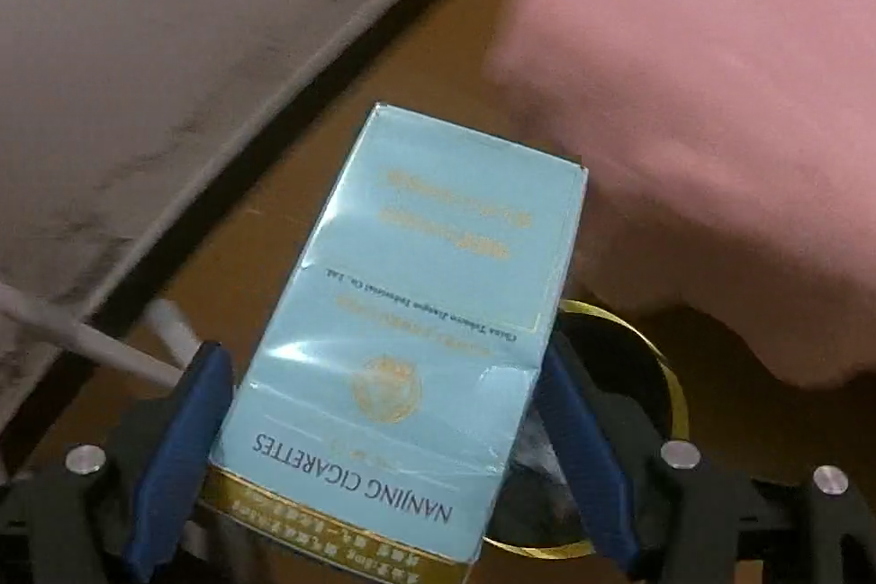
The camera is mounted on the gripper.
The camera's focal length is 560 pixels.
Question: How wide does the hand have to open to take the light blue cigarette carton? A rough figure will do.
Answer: 5 centimetres

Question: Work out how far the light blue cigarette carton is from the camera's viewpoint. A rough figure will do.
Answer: 10 centimetres

